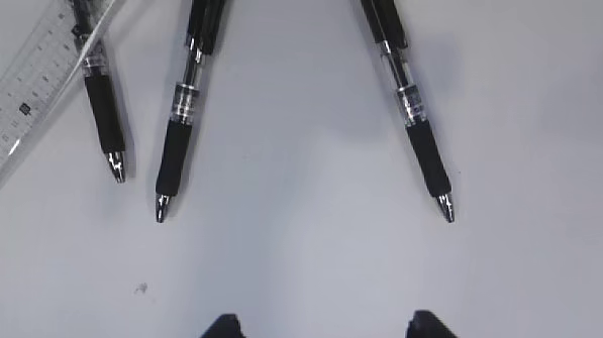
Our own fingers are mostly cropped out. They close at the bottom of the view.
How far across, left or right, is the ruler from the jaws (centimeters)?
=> left 13.5 centimetres
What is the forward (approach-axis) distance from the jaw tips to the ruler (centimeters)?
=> 16.4 centimetres
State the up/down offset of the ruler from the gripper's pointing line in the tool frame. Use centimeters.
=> up 4.1 centimetres
